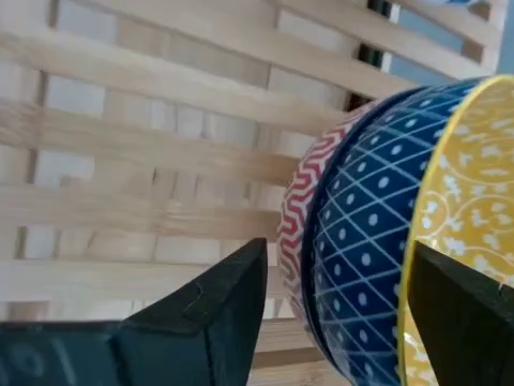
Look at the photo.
how far in front of the tool tip is the red chevron bowl at column 307, row 173, along the approach
Answer in millimeters. Format: JSON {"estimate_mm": 19}
Tell me how far the end effector's fingertips are from the light blue patterned deep bowl at column 367, row 189. Answer in millimeters. Format: JSON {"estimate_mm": 25}
In the image from the wrist camera, what shift lines the gripper up on the red chevron bowl at column 307, row 173, in millimeters? Format: JSON Positive means right and up. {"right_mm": -9, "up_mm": 21}
What's the approach-axis offset to the yellow bowl at column 484, row 219 from the fingertips, in millimeters? Format: JSON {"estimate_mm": 56}
Does the yellow bowl at column 484, row 219 lie left or right of the jaws? Format: JSON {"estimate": "right"}
